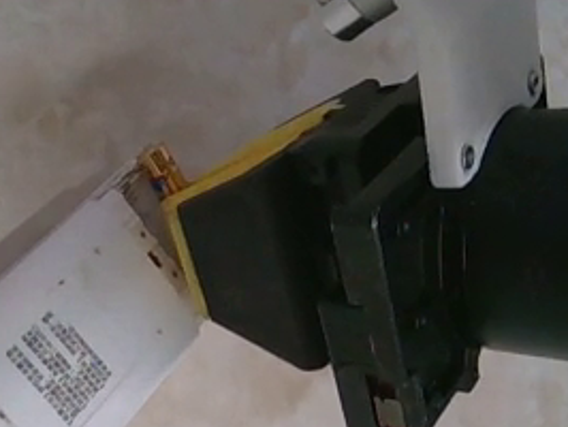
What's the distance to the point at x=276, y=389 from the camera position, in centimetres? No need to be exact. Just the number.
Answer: 29
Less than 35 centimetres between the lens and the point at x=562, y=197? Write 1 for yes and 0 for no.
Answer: 1
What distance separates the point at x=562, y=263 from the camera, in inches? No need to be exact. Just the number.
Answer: 7
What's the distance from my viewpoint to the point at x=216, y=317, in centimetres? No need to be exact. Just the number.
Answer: 23
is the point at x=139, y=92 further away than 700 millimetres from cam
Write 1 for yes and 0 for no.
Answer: 0
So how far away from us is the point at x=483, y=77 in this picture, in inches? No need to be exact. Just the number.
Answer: 7
